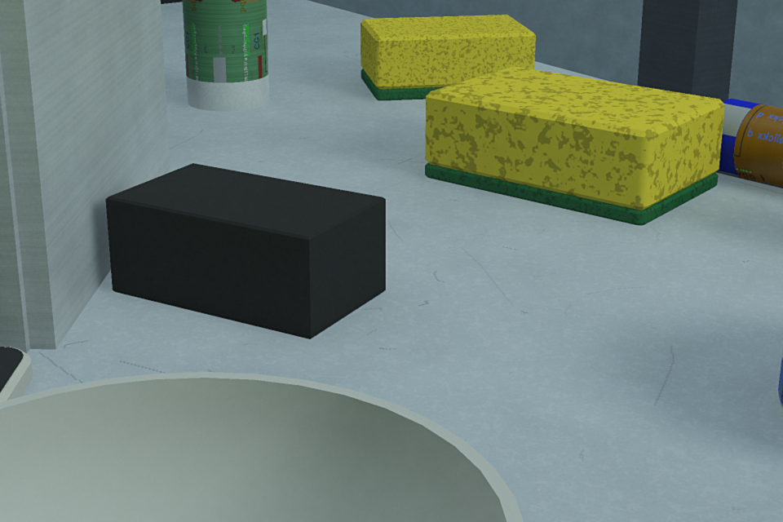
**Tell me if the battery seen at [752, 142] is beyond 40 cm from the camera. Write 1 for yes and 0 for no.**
1

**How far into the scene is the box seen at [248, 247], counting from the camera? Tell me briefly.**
Around 41.4 cm.

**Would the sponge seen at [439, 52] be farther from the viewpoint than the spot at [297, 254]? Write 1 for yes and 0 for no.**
1

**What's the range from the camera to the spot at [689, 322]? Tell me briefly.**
About 42.8 cm.

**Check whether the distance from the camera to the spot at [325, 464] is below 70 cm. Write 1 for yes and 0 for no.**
1

